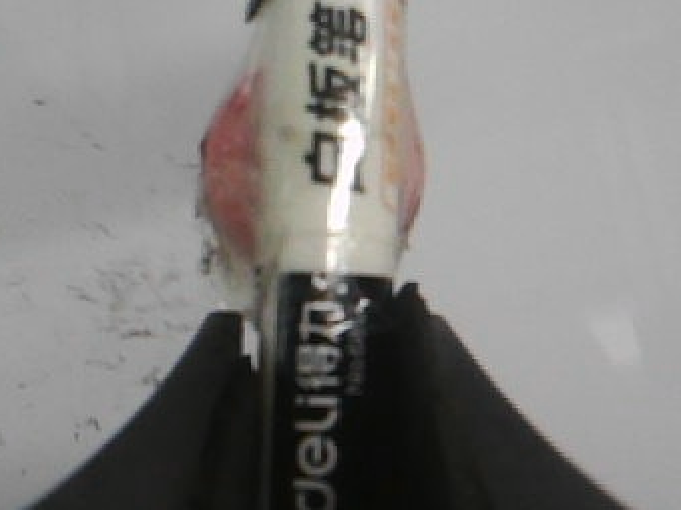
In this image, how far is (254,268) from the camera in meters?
0.112

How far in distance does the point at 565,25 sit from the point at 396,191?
6.61 inches

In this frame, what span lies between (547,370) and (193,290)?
4.50 inches

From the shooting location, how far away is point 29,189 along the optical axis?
26.5 centimetres

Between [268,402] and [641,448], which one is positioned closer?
[268,402]

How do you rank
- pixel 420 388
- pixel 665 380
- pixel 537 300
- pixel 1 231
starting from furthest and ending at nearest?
pixel 665 380, pixel 537 300, pixel 1 231, pixel 420 388

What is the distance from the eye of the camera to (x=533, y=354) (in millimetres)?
312

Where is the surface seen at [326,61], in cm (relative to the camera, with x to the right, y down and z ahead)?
(-0.2, -2.2, 10.9)

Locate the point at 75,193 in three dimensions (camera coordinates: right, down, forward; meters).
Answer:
(-0.072, -0.017, 0.267)

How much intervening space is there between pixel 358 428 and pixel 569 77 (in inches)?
7.25

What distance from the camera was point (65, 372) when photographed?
29.4 cm

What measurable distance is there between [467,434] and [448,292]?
0.678ft

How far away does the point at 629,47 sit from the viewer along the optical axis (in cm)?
26.7

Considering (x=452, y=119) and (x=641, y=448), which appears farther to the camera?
(x=641, y=448)

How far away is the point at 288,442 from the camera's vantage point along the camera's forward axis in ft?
0.357

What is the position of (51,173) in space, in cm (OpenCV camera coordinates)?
(-7.8, -2.2, 26.4)

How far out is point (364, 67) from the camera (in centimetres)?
11.0

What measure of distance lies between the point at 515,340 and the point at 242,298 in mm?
204

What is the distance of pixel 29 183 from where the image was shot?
0.868 ft

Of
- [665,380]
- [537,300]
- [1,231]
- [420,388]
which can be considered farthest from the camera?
[665,380]

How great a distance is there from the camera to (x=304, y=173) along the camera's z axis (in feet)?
0.357

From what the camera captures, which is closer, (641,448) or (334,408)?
(334,408)
